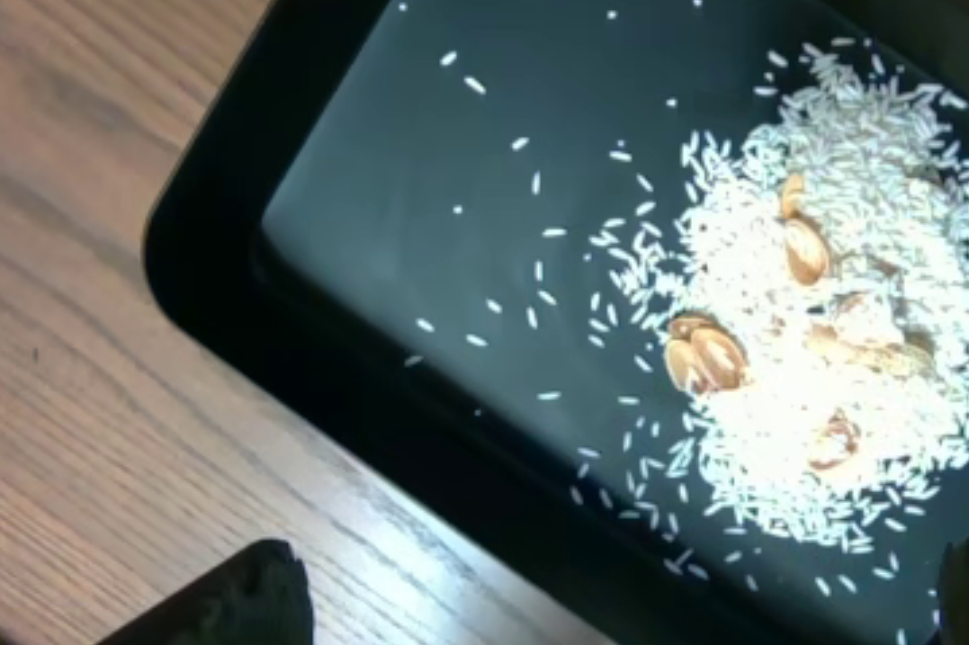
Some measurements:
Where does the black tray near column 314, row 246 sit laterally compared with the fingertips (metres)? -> It's 0.097 metres to the left.
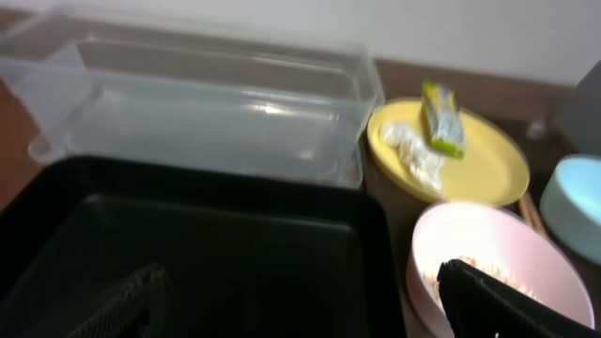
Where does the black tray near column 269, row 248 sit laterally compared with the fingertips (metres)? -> It's 0.027 metres to the left.
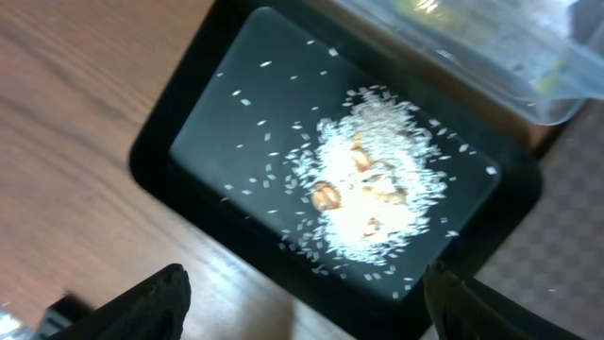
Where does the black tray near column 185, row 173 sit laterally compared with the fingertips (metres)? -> It's 0.108 metres to the left.
